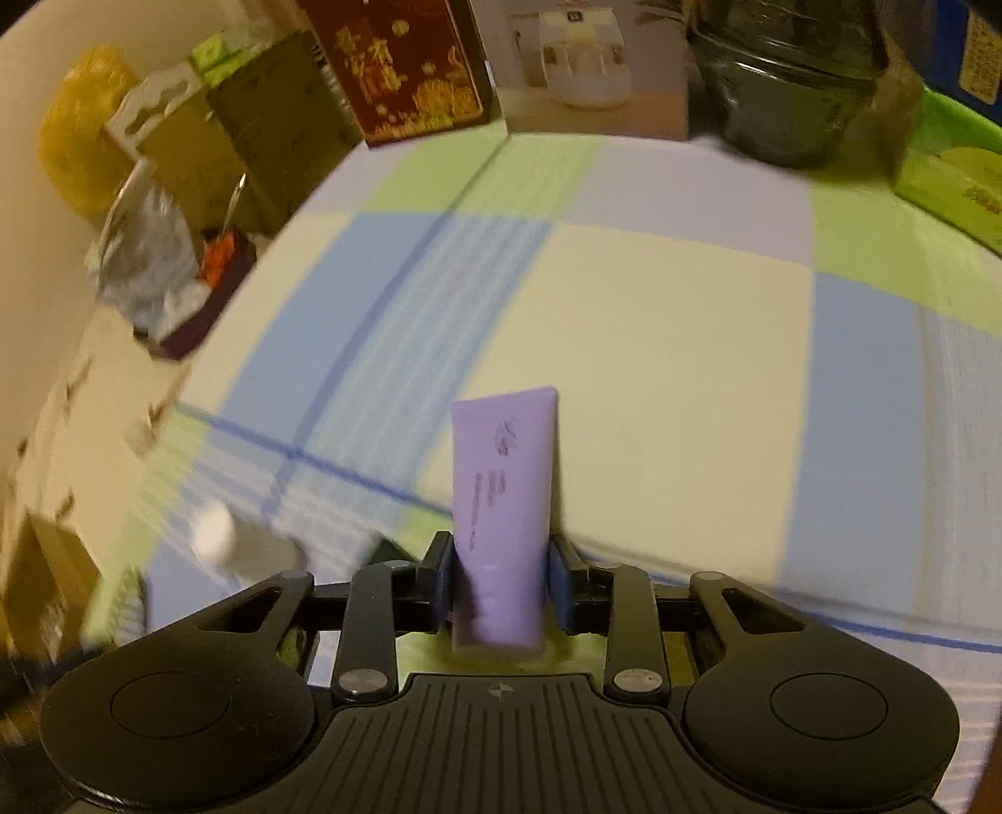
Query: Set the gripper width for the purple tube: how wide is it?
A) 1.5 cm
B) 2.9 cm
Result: B
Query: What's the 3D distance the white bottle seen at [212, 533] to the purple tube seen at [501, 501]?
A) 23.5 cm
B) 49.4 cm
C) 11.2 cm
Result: C
